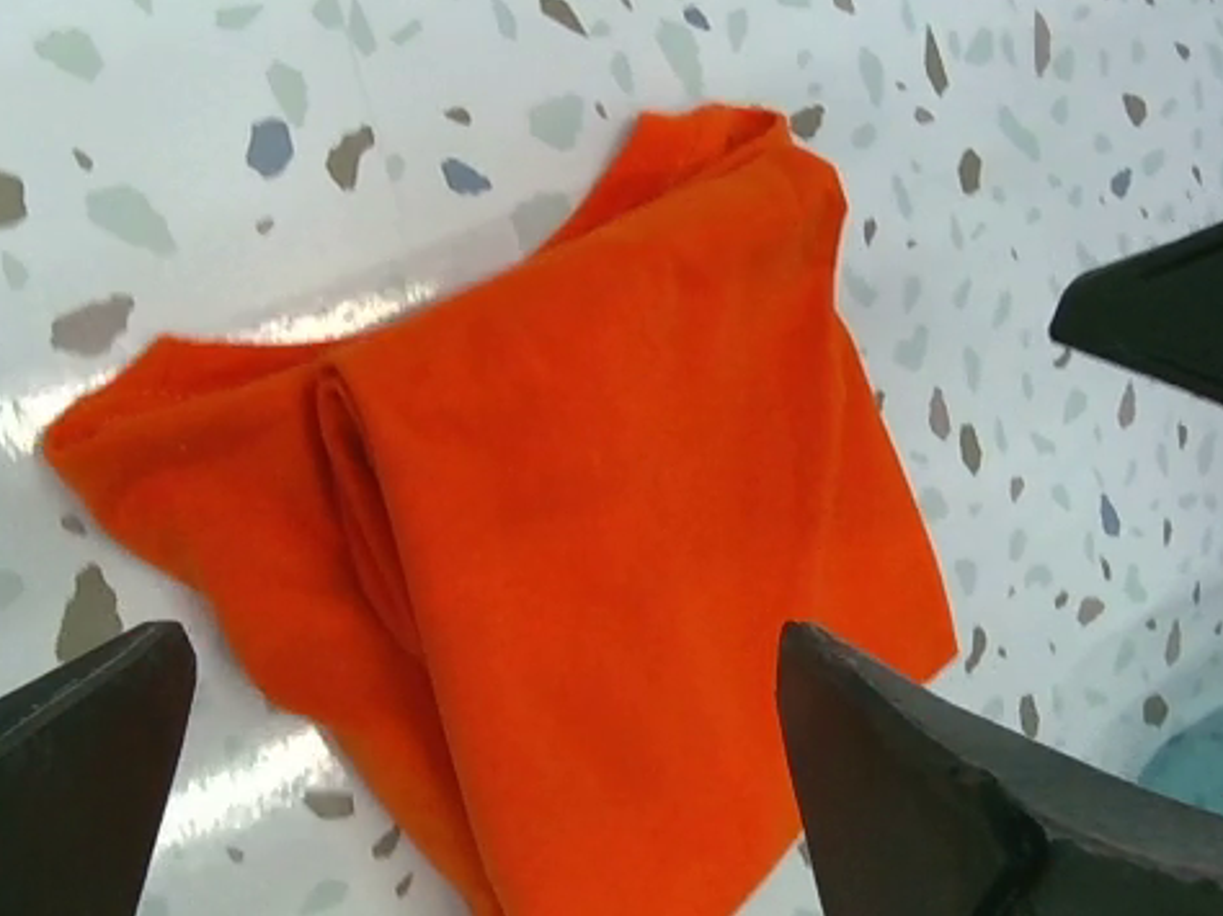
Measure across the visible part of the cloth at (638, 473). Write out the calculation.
Actual size ~ 18.7 cm
Opposite edges: (331, 733), (834, 309)
Apparent size = sqrt((834 - 331)**2 + (733 - 309)**2) = 658 px
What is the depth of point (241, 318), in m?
0.257
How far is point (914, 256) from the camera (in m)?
0.387
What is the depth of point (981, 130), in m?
0.407
